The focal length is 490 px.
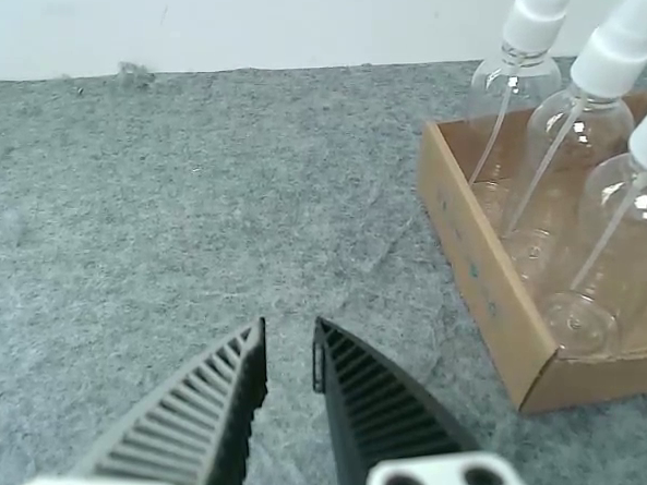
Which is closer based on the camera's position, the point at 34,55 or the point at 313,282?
the point at 313,282

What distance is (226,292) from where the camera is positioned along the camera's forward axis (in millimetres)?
280

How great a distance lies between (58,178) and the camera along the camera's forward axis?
359 mm

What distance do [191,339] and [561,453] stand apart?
0.19 metres

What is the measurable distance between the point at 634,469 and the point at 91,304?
284mm

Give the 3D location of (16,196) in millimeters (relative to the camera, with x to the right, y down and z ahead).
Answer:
(-216, -32, 347)

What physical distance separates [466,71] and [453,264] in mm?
229

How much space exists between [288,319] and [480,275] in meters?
0.10

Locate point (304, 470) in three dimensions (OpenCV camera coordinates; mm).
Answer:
(-8, 102, 219)

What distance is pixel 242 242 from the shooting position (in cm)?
30.3

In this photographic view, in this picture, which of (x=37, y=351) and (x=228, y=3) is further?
(x=228, y=3)

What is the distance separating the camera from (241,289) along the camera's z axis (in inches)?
11.04

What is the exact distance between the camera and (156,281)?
290mm

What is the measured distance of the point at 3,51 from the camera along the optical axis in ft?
1.52

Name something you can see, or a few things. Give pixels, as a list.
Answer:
- grey carpet (189, 180)

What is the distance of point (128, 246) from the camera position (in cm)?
30.9

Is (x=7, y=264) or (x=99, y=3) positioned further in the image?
(x=99, y=3)

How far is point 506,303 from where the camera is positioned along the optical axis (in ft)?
0.72
